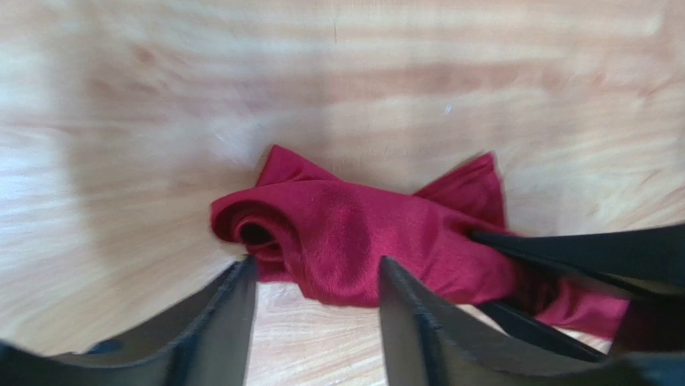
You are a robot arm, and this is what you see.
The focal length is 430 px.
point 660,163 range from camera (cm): 35.1
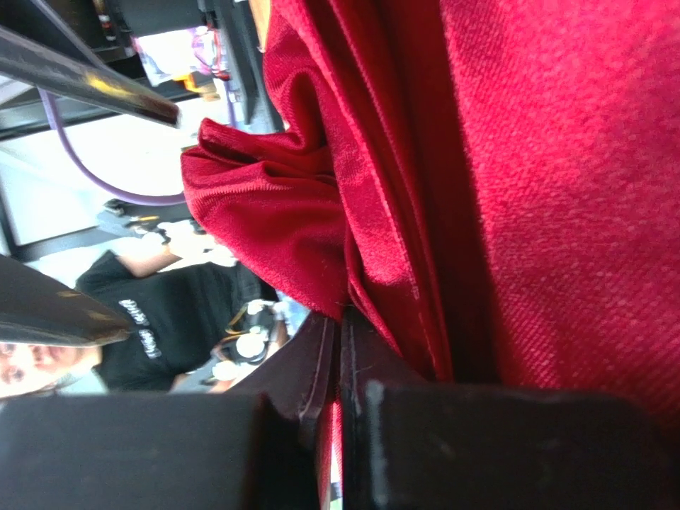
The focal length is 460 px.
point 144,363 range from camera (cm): 92.4
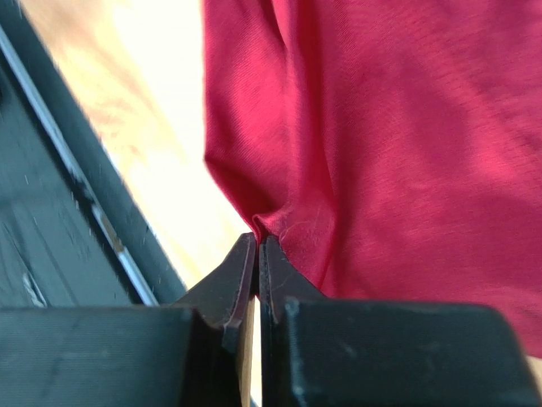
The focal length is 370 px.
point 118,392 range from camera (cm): 2.9
